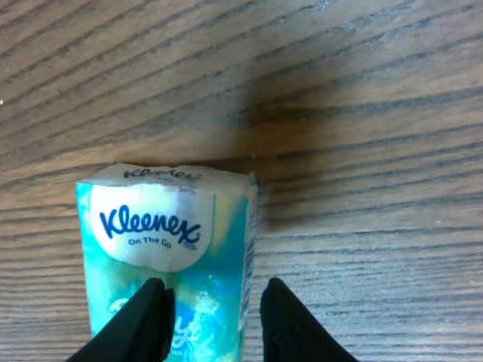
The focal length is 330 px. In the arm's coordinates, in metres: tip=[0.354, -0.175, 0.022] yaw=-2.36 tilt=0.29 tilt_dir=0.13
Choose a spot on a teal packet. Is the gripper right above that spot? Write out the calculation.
Teal packet: pixel (169, 216)
Going straight down, the gripper lands at: (203, 297)
Error right in the image ~ -0.009 m
Error up in the image ~ 0.025 m
Image right, in the arm's axes = (cos(yaw), sin(yaw)) = (cos(-2.36), sin(-2.36)) = (-0.710, -0.704)
Image up, in the arm's axes = (-sin(yaw), cos(yaw)) = (0.704, -0.710)
Move = error right * image right + error up * image up = -0.009 * (-0.710, -0.704) + 0.025 * (0.704, -0.710) = (0.024, -0.011) m
New position = tip + move = (0.354, -0.175) + (0.024, -0.011) = (0.378, -0.186) m
Length of the move = sqrt(0.024**2 + (-0.011)**2) = 0.026 m
Lined up (within 0.02 m)? 0.026 >= 0.02, so no
